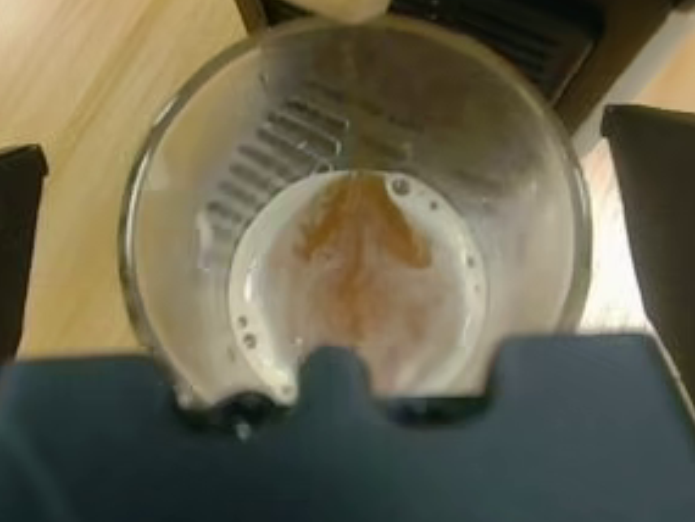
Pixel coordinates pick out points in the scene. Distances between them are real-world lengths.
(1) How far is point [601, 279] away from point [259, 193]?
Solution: distance from point [601, 279] to point [259, 193] is roughly 13 centimeters
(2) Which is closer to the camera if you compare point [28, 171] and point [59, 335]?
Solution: Weighing point [28, 171] against point [59, 335] for camera distance, the nearer is point [28, 171].
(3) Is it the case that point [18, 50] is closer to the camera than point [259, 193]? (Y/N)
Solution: N
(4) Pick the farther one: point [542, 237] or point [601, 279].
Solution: In terms of distance to the camera, between point [542, 237] and point [601, 279] the larger belongs to point [601, 279].
